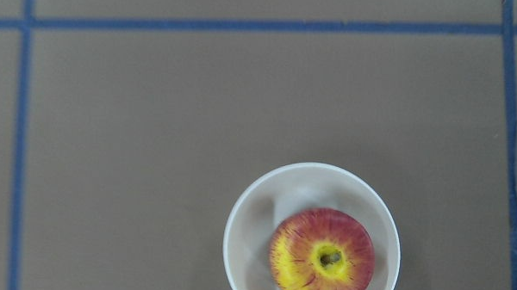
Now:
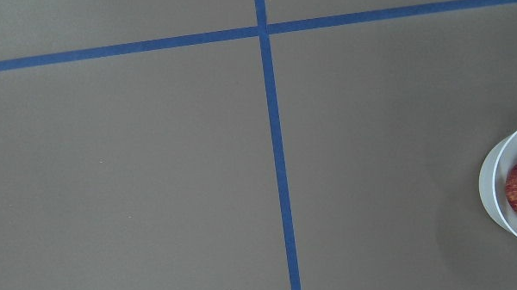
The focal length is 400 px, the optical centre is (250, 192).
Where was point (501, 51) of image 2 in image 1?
[296, 67]
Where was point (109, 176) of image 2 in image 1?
out of view
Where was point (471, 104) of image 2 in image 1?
[243, 132]
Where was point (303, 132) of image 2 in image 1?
[8, 132]
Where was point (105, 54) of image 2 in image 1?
out of view
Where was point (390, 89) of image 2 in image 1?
[136, 94]
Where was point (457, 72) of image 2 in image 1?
[231, 86]
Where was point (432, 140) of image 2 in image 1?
[180, 173]
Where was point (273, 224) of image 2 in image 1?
out of view
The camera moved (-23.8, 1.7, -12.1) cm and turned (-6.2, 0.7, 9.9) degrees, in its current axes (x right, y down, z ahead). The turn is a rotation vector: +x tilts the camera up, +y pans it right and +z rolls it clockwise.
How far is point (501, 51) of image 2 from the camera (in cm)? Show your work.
In image 1: (296, 67)
Lens distortion: small
Corrected for the turn = (296, 67) rotated by (6.2, -0.7, -9.9) degrees = (266, 12)
Parallax in x = 266 - 501 = -235 px
Pixels from centre = 266 - 250 = 16 px
Depth = (focal length · move right - pixels from centre · move ahead) / parallax = (400 · (-23.8) - 16 · (-12.1)) / (-235) = (-9520 - (-193.6)) / (-235) = -9326.4 / (-235) = 39.7 cm
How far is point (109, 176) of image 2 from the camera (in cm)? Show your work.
In image 1: out of view, so can't triangulate
Depth by eye ≈ 40.6 cm
